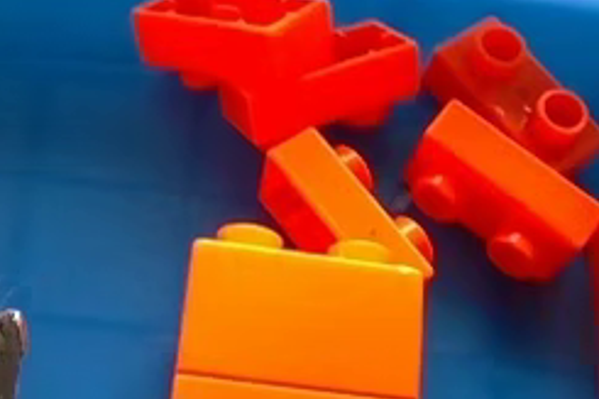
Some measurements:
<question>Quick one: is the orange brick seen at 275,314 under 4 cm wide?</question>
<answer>yep</answer>
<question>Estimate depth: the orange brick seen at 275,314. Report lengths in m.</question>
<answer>0.133 m</answer>
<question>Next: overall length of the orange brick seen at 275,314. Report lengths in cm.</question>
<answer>3.3 cm</answer>
